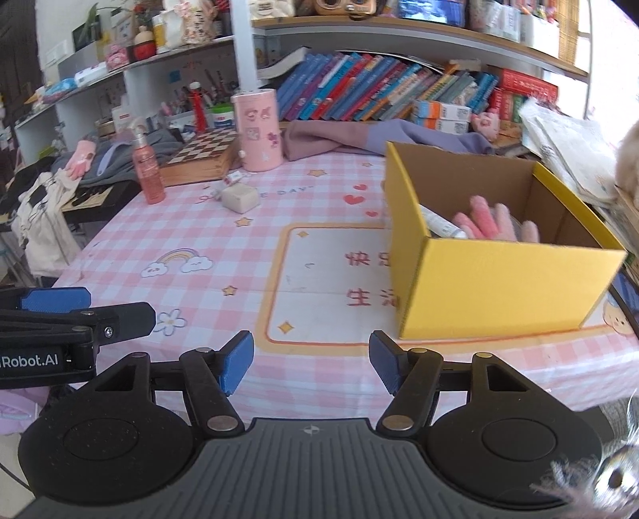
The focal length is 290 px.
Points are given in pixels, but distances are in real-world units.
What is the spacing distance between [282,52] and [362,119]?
37.4 centimetres

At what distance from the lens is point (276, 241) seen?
0.40 metres

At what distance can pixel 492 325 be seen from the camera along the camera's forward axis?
0.24m

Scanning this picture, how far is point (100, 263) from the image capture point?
0.39m

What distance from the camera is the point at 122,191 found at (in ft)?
1.82

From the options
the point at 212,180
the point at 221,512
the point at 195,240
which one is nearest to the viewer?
the point at 221,512

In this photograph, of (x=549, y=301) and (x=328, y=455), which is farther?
(x=549, y=301)

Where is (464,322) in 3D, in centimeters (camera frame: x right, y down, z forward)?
(14.1, 5.1, 24.1)

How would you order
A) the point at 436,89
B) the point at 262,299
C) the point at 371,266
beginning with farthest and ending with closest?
1. the point at 436,89
2. the point at 371,266
3. the point at 262,299

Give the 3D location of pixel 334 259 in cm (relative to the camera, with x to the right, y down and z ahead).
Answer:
(3.1, -0.8, 36.2)

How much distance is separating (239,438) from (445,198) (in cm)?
41.4

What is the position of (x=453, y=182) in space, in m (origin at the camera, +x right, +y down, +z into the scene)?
(0.200, -0.116, 0.368)

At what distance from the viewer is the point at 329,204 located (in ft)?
1.53

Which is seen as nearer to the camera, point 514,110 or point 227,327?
point 227,327

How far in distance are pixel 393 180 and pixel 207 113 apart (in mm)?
714

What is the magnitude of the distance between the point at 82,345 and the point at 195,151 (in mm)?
607

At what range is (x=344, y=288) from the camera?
32.3cm

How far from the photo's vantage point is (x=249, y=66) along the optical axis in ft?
1.94

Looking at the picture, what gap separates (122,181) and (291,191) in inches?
16.52

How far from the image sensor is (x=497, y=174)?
347mm

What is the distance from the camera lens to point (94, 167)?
0.62 m

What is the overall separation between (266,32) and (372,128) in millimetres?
417
